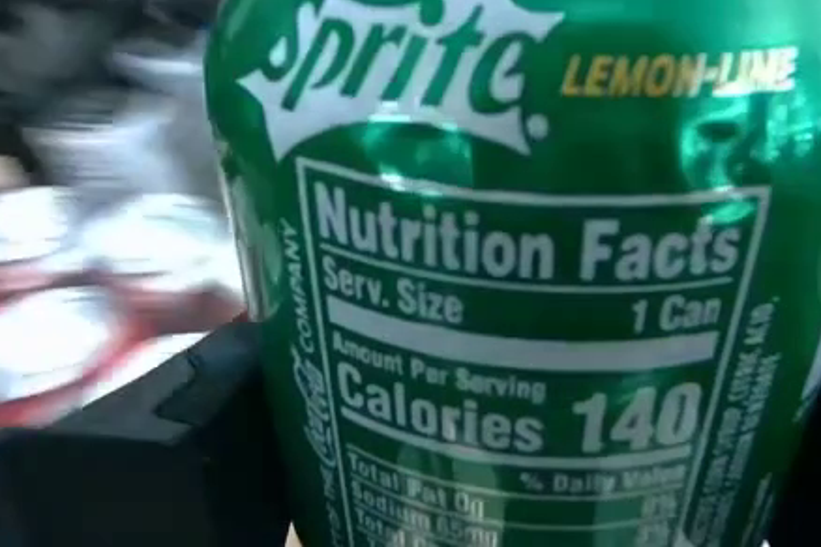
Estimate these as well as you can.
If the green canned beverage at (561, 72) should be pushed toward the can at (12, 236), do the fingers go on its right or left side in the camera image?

right

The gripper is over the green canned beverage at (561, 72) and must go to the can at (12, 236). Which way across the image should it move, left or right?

left

